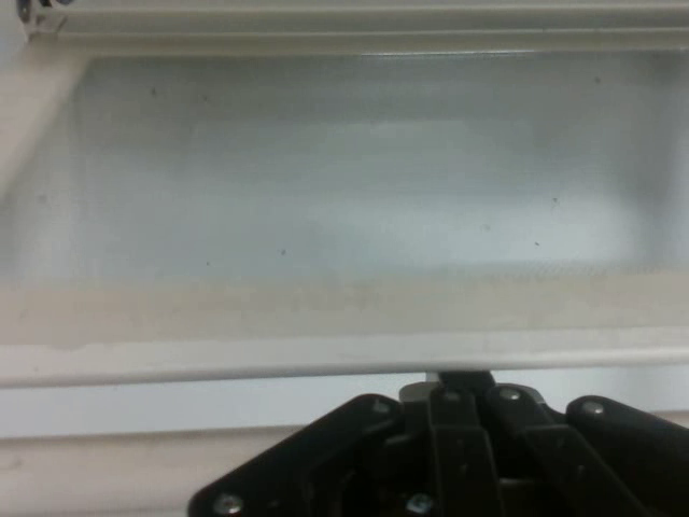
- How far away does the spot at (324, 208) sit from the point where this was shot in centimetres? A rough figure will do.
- 35 centimetres
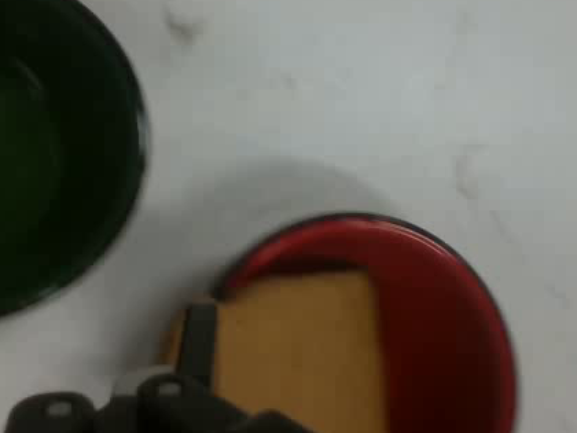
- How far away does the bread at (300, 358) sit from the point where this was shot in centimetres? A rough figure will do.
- 34 centimetres
